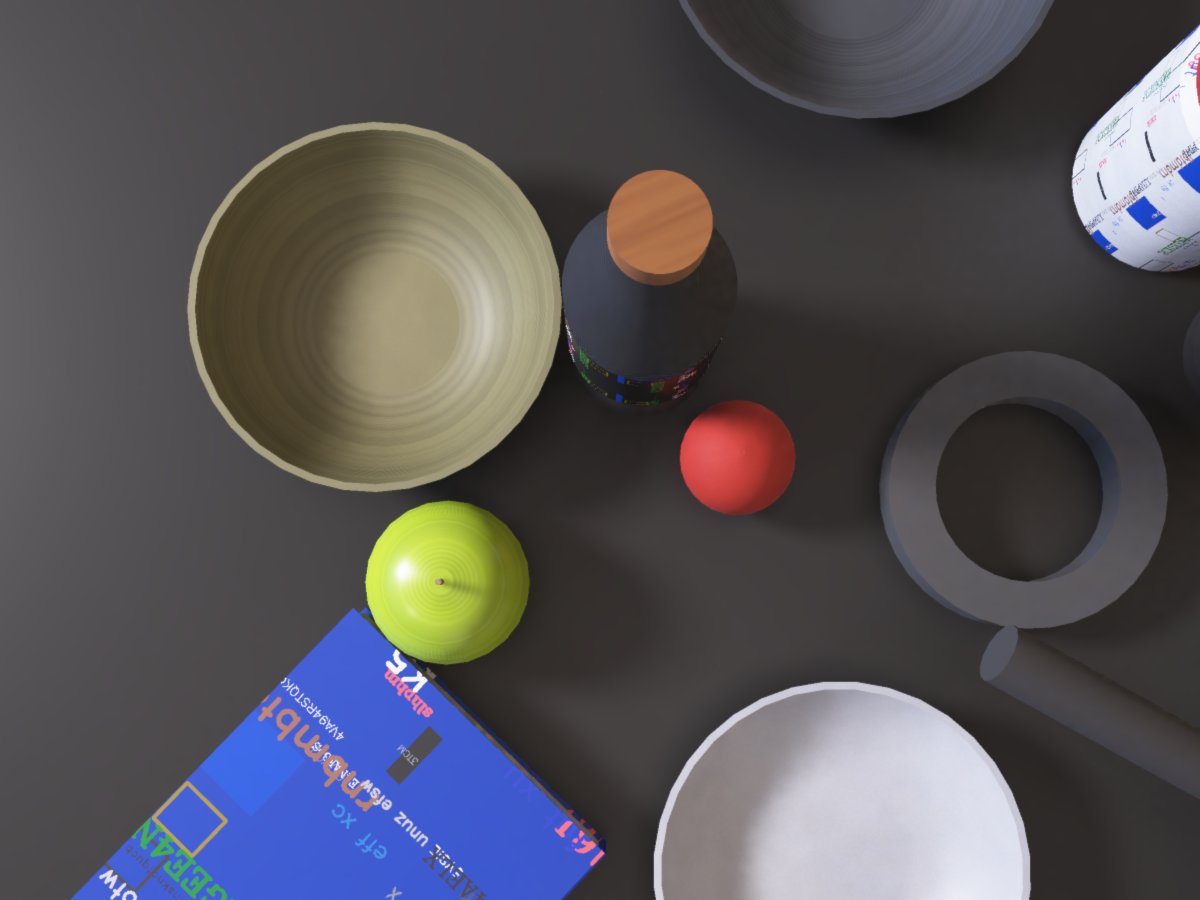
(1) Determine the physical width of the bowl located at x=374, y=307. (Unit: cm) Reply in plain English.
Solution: Roughly 14.8 centimetres.
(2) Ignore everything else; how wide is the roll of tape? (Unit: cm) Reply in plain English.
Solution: I'd put it at 11.7 centimetres.
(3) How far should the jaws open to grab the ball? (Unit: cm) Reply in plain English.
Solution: 4.5 centimetres
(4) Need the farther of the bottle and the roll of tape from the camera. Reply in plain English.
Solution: The roll of tape is further.
